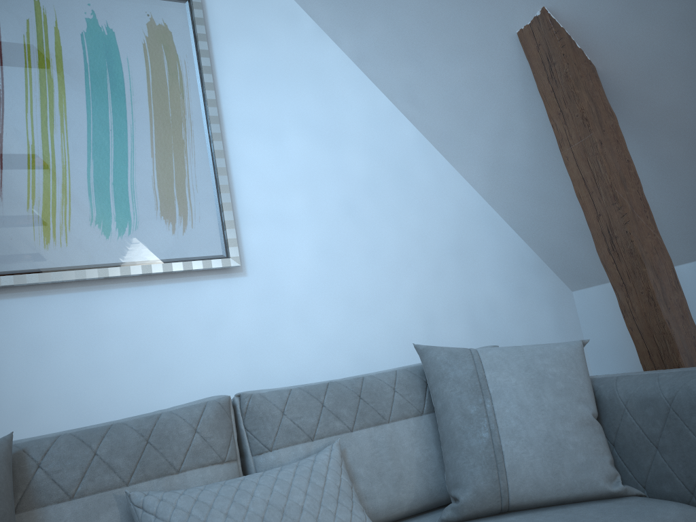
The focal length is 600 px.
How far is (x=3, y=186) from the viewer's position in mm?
2005

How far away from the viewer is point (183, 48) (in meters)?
2.41

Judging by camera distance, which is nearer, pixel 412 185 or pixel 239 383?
pixel 239 383

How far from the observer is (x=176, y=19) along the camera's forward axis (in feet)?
7.96

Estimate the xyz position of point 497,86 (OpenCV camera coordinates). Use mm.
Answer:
(608, -707, 2443)

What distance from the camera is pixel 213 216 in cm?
230

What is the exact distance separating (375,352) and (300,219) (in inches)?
24.9

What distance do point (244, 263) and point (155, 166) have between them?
1.60 ft

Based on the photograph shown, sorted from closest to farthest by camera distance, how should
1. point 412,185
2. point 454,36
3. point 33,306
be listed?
point 33,306, point 454,36, point 412,185

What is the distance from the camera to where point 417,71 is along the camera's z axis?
8.62 feet

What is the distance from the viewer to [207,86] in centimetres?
241

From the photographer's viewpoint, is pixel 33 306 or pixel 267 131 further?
pixel 267 131

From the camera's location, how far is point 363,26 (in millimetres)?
2619

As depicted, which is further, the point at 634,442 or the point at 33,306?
the point at 33,306

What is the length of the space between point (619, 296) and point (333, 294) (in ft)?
3.54

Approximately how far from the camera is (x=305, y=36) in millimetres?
2728

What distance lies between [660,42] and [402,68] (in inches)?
41.7

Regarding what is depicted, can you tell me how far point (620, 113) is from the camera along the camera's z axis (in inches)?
87.3

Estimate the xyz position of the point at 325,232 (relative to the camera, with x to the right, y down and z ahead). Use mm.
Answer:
(-93, -119, 2537)

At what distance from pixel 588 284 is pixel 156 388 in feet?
6.82

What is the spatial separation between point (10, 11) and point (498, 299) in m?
2.31

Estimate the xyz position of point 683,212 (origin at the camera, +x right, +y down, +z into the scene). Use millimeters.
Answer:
(1317, -191, 2367)

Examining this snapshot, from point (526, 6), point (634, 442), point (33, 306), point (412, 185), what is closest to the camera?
point (634, 442)
